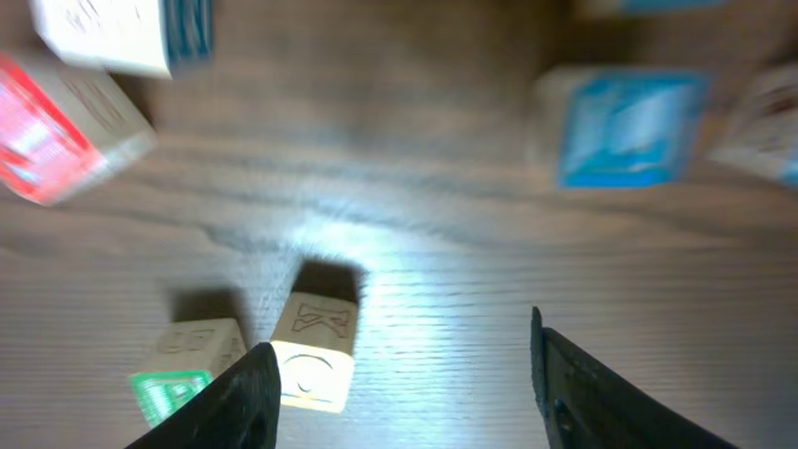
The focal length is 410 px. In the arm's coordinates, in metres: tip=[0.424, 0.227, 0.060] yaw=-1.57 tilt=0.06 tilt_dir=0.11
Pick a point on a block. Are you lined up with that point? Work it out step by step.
Block: at (197, 348)
Spot straight below the gripper: (397, 248)
Error right in the picture ≈ -0.078 m
Error up in the picture ≈ -0.037 m
Picture right, in the arm's axes = (cos(yaw), sin(yaw)) = (cos(-1.57), sin(-1.57)) = (0.001, -1.000)
Picture up, in the arm's axes = (-sin(yaw), cos(yaw)) = (1.000, 0.001)
Move = error right × picture right + error up × picture up = -0.078 × (0.001, -1.000) + (-0.037) × (1.000, 0.001) = (-0.037, 0.078) m
New position = tip + move = (0.424, 0.227) + (-0.037, 0.078) = (0.387, 0.305) m
Length of the move = √((-0.037)² + 0.078²) = 0.086 m
Lined up (within 0.02 m)? 0.086 ≥ 0.02, so no
